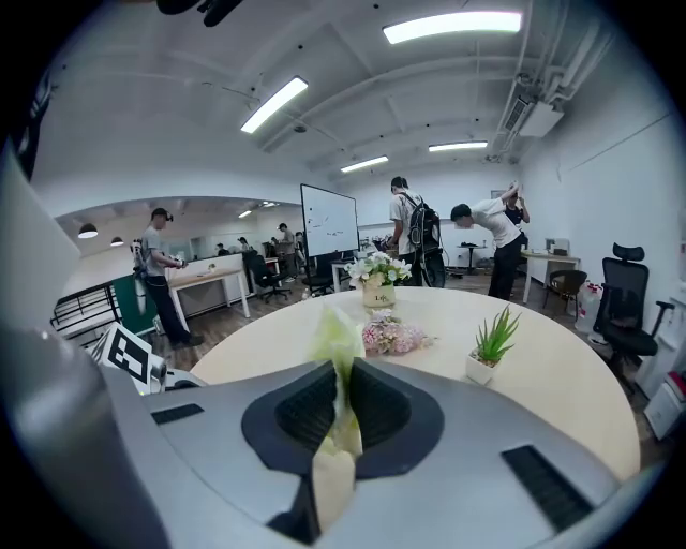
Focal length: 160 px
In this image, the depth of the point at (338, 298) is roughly 0.72 m.
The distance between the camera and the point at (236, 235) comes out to 4.06 m.
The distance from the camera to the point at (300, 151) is 3.69 m.
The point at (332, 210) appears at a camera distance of 2.35 m.
